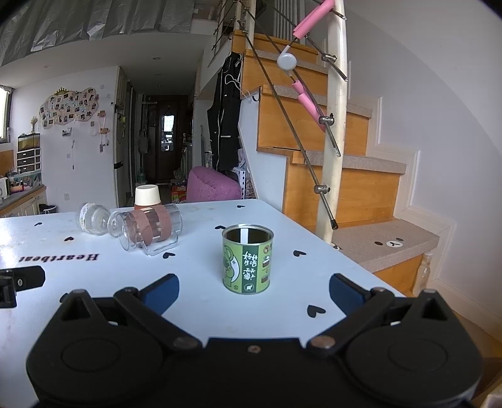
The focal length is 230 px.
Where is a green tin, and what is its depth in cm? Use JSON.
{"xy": [248, 259], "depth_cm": 30.8}
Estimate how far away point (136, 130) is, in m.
3.675
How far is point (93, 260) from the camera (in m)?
0.366
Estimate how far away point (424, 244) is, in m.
0.652
